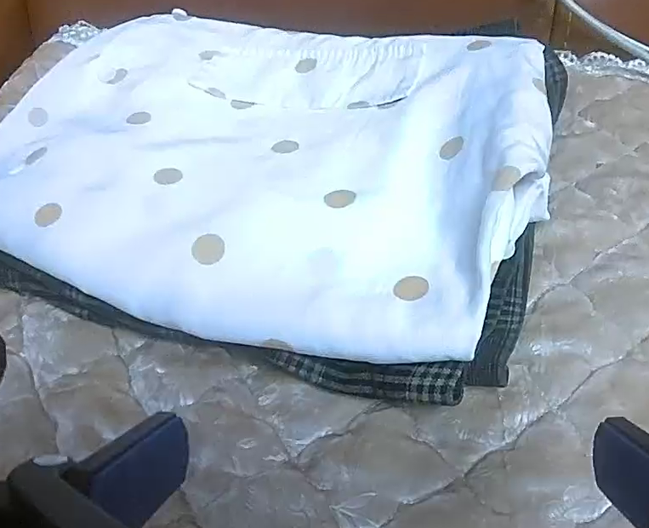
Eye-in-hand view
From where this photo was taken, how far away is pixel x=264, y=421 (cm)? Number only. 23.3
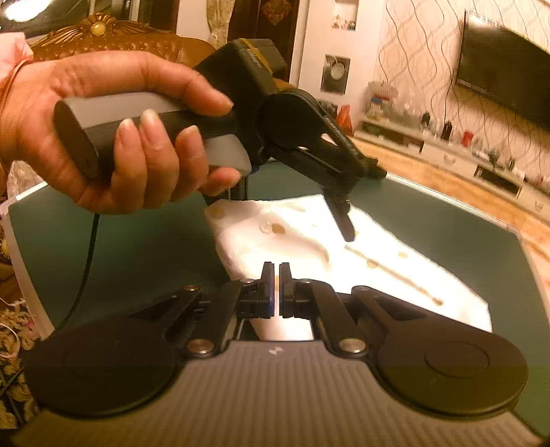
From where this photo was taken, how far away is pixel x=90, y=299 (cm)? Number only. 20.0
